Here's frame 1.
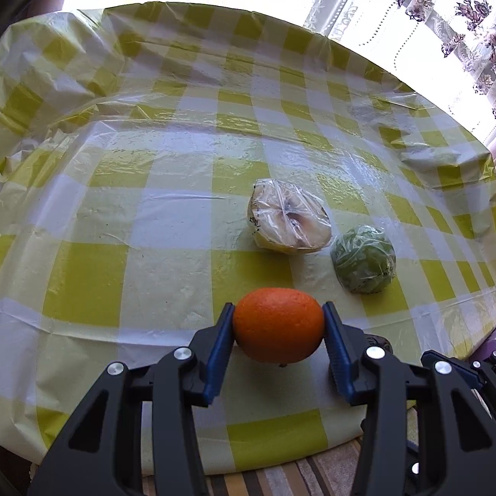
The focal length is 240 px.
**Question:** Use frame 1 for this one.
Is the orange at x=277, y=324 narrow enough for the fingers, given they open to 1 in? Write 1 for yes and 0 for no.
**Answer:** 0

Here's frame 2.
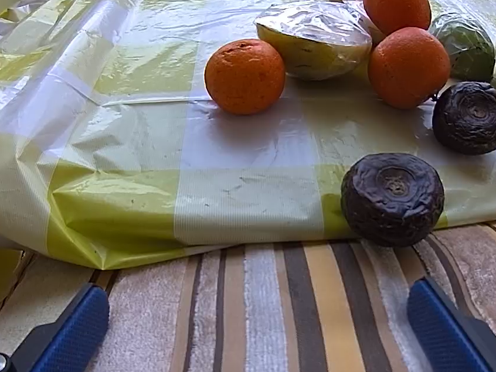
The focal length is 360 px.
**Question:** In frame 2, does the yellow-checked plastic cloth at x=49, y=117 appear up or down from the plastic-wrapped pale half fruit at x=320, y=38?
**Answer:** down

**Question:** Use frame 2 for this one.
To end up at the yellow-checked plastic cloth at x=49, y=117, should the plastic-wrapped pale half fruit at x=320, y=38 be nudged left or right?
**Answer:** left

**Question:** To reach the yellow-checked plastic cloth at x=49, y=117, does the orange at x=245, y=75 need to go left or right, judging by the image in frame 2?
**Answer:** left

